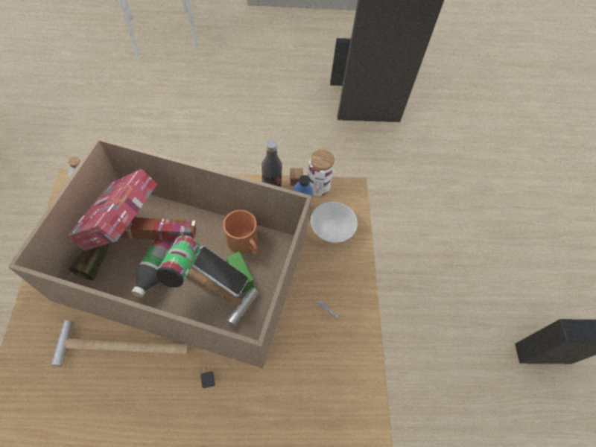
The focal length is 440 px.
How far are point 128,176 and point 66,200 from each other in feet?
0.53

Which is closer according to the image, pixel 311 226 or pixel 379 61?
pixel 311 226

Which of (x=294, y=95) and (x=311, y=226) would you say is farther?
(x=294, y=95)

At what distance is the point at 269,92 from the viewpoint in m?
2.81

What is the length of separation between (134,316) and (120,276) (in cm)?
21.7

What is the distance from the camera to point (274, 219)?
1.27m

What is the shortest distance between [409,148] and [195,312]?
1.86 metres

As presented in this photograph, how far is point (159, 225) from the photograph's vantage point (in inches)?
45.78

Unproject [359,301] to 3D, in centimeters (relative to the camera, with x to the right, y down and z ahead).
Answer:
(17.0, 21.6, 122.6)

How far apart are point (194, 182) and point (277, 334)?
0.47 meters

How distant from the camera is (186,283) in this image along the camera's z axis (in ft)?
4.01

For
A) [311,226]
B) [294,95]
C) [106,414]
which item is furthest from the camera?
[294,95]

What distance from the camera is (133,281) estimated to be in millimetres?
1218

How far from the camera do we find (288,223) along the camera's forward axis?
1.26m

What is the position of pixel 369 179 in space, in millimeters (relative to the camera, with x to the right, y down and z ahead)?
(408, -251, 2506)

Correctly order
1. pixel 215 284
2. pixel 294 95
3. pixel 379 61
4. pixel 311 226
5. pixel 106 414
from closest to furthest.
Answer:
pixel 106 414 → pixel 215 284 → pixel 311 226 → pixel 379 61 → pixel 294 95

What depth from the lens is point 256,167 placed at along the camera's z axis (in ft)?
8.23

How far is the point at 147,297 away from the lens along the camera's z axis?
119.7cm

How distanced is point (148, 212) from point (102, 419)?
572 millimetres

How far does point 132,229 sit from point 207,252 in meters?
0.20

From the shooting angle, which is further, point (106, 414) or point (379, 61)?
point (379, 61)

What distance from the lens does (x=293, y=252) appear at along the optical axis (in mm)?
1070

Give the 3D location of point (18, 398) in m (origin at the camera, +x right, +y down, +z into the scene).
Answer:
(-0.671, 0.419, 1.060)
